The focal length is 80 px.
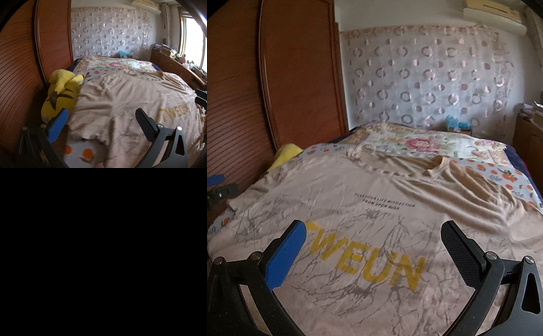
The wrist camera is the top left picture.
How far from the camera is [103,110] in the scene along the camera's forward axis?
0.653ft

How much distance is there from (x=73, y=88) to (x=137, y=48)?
6.850 feet

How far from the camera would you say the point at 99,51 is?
1941 mm

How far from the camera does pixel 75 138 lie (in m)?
0.134

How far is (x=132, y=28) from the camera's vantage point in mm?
1527

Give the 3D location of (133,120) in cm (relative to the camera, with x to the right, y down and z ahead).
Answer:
(7.7, 8.0, 17.1)

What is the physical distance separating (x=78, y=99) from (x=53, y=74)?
340 millimetres

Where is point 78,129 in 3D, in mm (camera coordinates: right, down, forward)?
(-49, 91, 150)

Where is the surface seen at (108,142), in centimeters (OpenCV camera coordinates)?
(1.4, 10.8, 13.0)

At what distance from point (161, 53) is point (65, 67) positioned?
213.9 centimetres

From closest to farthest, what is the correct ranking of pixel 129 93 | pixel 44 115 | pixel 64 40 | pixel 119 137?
pixel 119 137, pixel 129 93, pixel 44 115, pixel 64 40

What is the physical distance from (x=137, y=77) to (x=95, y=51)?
185.8cm

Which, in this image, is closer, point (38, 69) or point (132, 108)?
point (132, 108)

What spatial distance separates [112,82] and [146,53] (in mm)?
2254

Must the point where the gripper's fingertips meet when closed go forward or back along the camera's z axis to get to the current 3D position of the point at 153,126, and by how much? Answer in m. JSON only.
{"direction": "back", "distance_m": 0.070}

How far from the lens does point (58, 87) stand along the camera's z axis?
360 millimetres

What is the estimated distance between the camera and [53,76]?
0.436 m

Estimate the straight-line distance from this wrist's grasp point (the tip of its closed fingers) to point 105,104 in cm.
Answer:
8.7

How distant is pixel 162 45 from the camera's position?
4.324 feet

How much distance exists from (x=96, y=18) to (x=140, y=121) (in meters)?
2.170

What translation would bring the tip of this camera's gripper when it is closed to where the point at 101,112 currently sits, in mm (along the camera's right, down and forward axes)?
(0, 29, 62)

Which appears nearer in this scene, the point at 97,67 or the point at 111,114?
the point at 111,114

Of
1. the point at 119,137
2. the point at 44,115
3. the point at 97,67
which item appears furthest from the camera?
the point at 97,67

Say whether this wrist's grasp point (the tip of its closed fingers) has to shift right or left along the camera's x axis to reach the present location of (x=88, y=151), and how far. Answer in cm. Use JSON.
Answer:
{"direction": "left", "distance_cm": 2.5}

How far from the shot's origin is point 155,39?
1.633 m

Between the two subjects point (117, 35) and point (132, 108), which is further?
point (117, 35)

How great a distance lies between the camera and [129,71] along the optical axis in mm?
378
